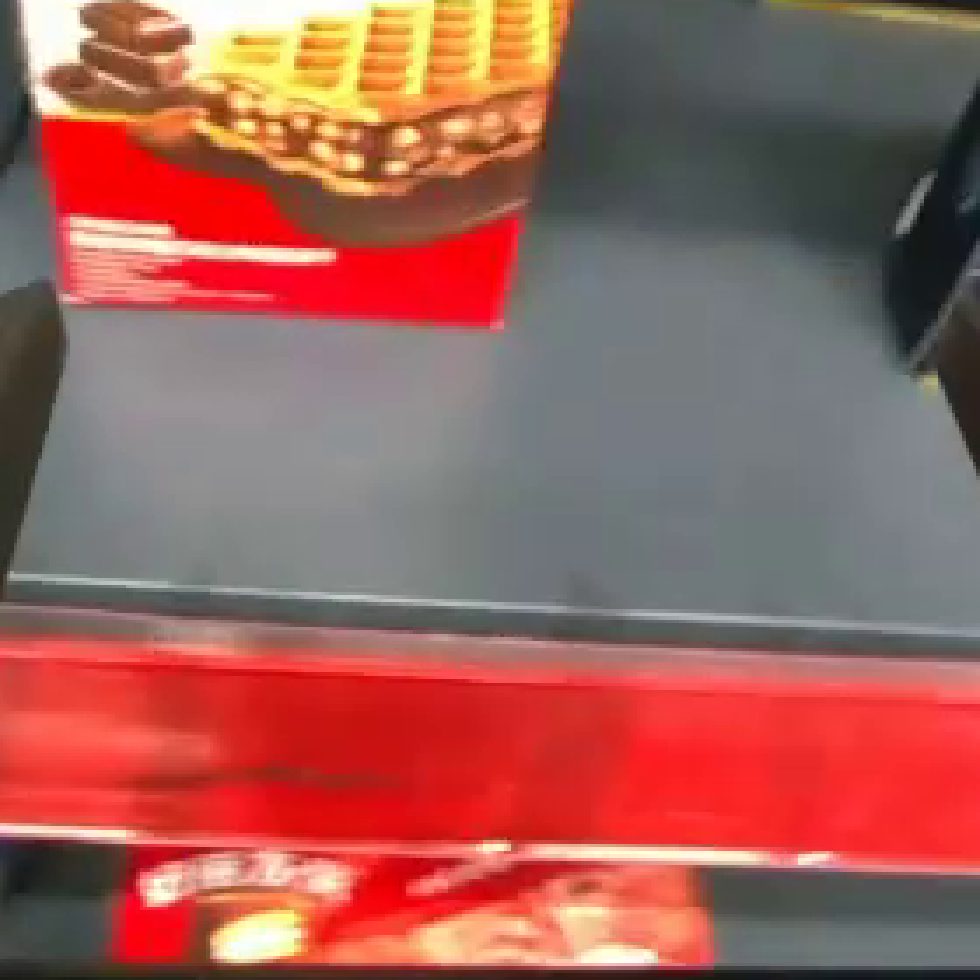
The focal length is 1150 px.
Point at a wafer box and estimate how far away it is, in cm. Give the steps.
Position in the image: (295, 29)
Edges: (22, 28), (565, 28)
Apparent size = 565 − 22 = 543 px
Actual size ≈ 9.9 cm
Distance = focal length × actual size ÷ apparent size = 1150 × 9.9 ÷ 543 = 21.0 cm
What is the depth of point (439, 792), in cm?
21.2
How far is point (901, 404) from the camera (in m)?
0.266
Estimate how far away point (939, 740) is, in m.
0.214
